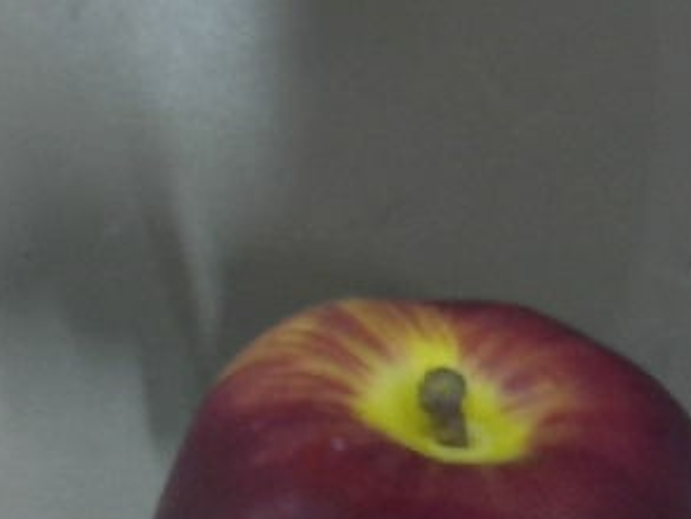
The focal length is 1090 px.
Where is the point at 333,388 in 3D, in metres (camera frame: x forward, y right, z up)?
(0.150, -0.002, -0.017)

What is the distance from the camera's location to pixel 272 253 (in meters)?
0.172

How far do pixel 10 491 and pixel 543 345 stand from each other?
92 mm

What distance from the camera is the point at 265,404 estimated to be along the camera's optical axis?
0.149 meters

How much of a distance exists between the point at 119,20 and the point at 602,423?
0.089 metres

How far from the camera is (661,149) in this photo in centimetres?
16.6

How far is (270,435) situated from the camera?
0.473 feet

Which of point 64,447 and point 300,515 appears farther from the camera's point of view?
point 64,447

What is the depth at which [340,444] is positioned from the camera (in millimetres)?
140

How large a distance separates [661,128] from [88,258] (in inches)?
3.56

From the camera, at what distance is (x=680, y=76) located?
0.530ft

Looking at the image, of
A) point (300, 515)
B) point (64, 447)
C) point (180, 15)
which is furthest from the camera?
point (64, 447)

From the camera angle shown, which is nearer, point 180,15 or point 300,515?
point 300,515

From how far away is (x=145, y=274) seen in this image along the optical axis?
17.3cm

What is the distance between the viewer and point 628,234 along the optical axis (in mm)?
171

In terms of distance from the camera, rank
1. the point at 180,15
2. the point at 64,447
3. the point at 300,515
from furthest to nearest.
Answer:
the point at 64,447 > the point at 180,15 > the point at 300,515

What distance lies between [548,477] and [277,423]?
0.116 feet

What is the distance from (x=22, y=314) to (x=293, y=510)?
6.4cm

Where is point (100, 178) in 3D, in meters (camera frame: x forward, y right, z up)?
(0.167, -0.037, 0.012)

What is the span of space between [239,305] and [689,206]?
0.237 feet

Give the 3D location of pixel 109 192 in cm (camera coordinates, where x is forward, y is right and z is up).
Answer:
(16.8, -3.6, 1.0)

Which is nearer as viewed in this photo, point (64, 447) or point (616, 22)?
point (616, 22)

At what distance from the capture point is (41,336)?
0.176 m
